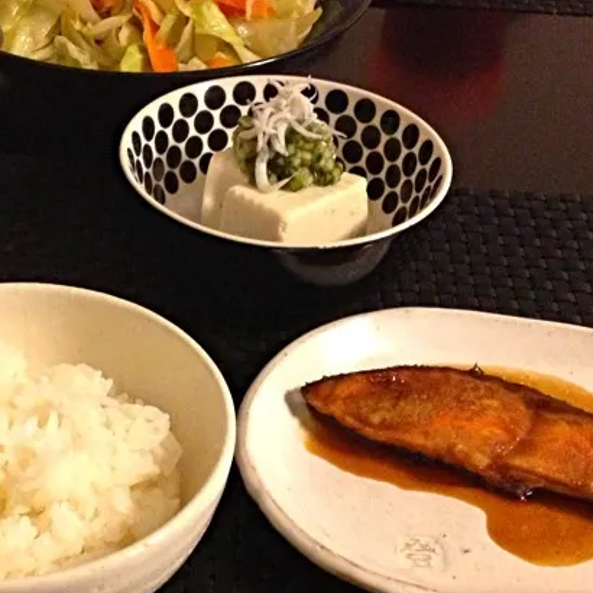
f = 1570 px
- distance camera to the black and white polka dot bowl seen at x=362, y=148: 21.7 inches
